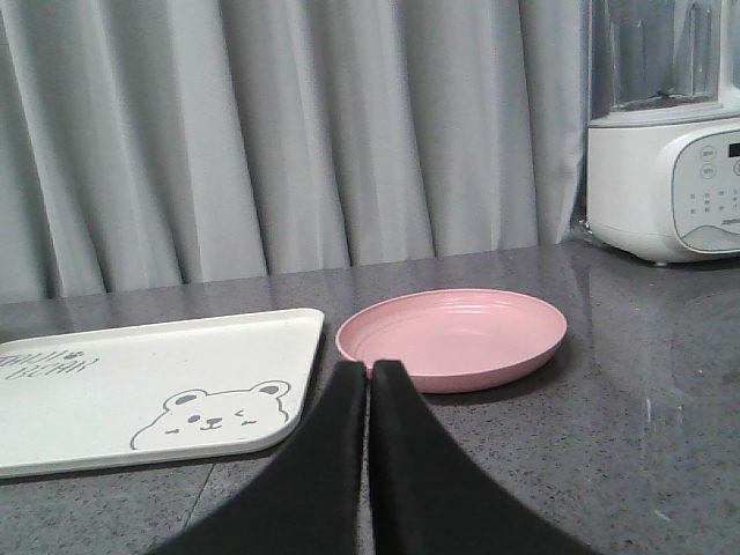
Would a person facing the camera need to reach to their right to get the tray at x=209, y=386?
Yes.

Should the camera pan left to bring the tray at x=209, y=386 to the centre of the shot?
Yes.

